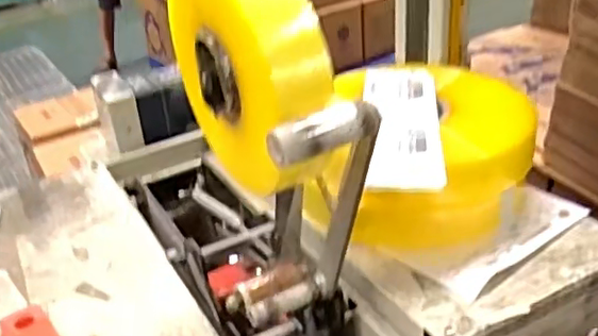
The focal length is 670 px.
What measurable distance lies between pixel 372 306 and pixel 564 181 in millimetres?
724

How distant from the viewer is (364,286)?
2.265 feet

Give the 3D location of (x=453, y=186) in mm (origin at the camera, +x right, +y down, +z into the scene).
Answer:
(161, 19, 705)

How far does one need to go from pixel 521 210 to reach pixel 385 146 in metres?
0.178

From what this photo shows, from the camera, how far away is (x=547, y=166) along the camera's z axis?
4.223 feet

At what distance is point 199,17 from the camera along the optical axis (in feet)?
1.814

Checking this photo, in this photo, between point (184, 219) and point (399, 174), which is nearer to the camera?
point (399, 174)

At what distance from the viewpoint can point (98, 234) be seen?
79.2 cm

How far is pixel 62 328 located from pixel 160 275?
0.114m

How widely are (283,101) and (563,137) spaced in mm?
901

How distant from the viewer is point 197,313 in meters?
0.656

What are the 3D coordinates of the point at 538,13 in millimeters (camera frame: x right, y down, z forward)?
(705, -456, 1978)

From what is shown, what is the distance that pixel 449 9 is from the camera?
885 mm

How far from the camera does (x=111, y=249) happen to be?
0.765 m

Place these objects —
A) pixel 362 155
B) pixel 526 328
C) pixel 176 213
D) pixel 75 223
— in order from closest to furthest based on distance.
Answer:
pixel 362 155 → pixel 526 328 → pixel 75 223 → pixel 176 213

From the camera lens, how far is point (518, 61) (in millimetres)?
1718

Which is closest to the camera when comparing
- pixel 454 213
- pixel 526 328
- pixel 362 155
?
pixel 362 155

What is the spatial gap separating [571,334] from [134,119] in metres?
0.640

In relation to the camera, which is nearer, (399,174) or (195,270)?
(399,174)

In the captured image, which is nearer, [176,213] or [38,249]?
[38,249]

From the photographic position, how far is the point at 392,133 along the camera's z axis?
72.9 centimetres

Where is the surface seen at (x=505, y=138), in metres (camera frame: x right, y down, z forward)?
(0.226, -0.032, 0.741)

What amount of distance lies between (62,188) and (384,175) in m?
0.465
